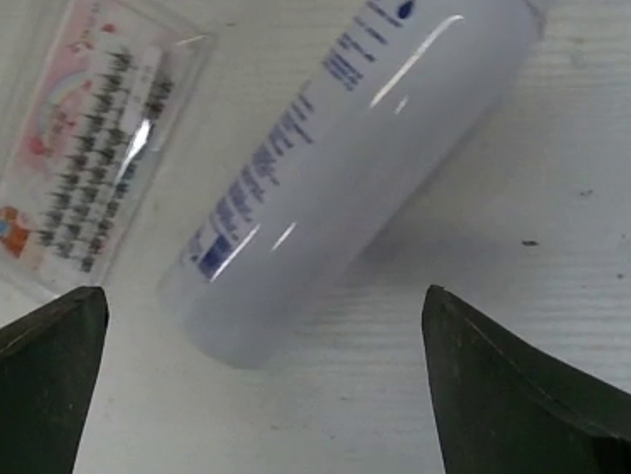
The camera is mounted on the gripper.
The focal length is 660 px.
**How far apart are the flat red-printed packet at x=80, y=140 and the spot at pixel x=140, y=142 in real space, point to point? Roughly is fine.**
1 in

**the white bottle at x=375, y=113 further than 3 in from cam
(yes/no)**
yes

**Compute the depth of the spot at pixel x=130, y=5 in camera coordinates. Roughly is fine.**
9 in

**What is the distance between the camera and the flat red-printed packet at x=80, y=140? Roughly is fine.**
9 in

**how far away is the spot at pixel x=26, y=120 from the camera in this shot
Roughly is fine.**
9 in

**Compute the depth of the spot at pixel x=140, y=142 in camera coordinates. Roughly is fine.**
9 in

